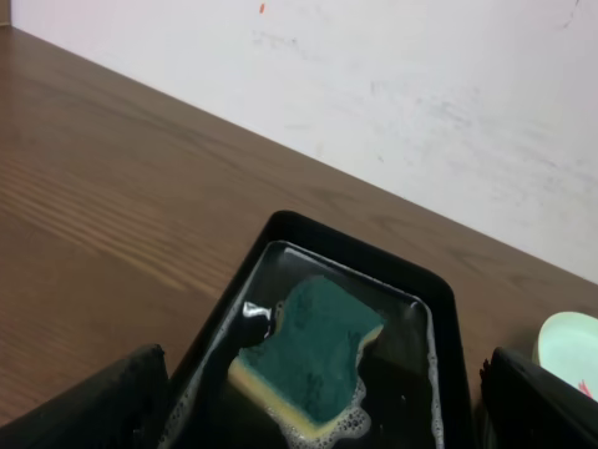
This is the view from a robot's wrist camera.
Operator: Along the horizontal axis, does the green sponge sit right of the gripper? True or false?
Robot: False.
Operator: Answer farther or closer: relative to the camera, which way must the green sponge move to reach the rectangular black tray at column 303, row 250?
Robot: Farther.
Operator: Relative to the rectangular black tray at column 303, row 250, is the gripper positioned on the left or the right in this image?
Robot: Right.
